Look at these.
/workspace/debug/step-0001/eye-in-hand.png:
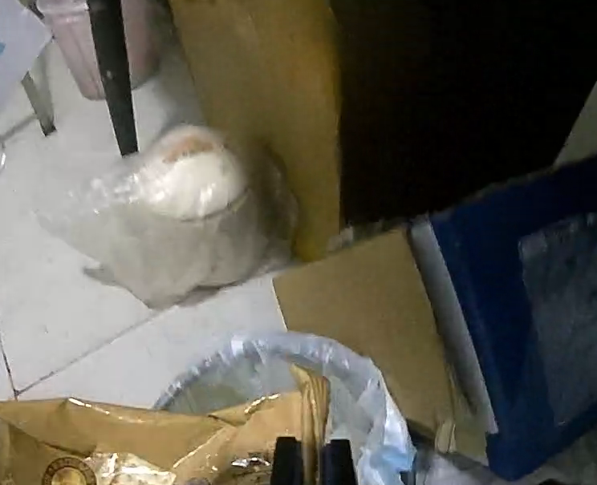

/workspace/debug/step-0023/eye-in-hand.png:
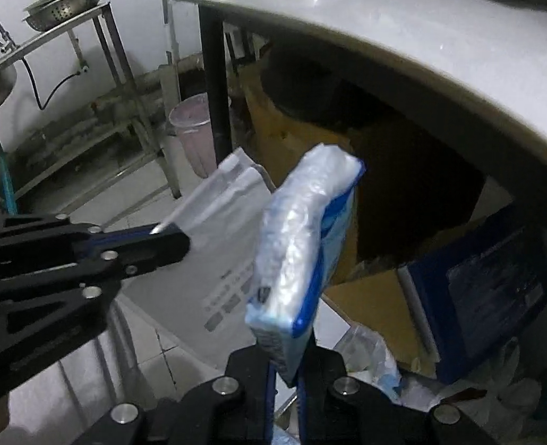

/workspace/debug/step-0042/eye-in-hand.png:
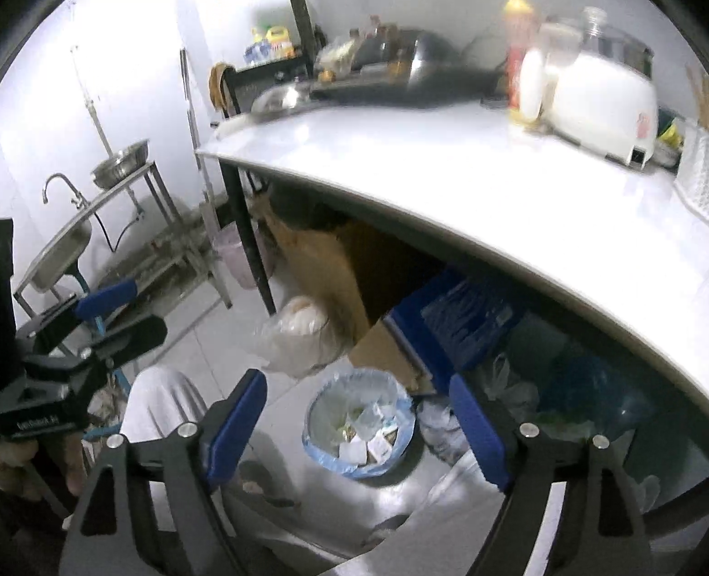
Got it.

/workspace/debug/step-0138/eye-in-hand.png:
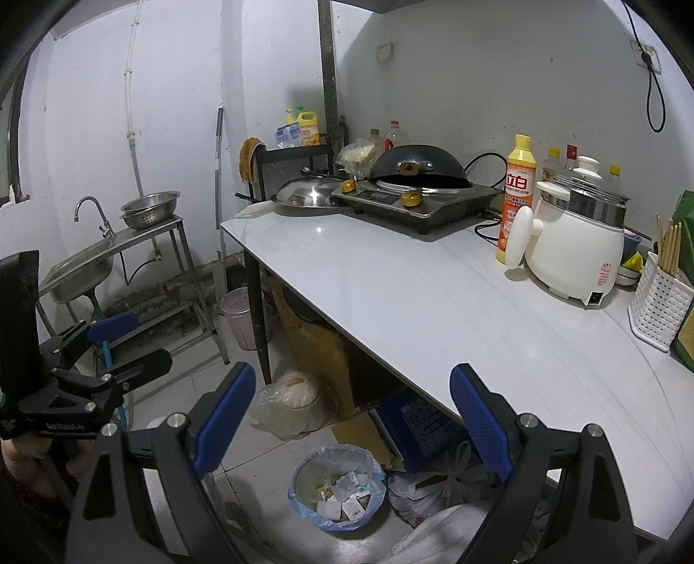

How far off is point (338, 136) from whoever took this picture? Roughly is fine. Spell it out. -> One hundred twelve centimetres
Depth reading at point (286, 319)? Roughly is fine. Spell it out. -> Ninety-two centimetres
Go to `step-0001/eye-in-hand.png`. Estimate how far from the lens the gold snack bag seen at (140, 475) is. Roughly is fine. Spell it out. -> Thirteen centimetres
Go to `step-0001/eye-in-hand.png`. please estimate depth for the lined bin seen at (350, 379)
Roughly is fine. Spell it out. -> Thirty-nine centimetres
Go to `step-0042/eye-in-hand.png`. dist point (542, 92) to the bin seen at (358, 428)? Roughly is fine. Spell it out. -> Seventy-four centimetres
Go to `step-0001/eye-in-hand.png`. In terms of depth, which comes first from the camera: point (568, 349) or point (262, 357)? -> Point (568, 349)
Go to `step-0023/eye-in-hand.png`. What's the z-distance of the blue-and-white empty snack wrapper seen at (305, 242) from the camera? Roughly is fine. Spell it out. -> Six centimetres
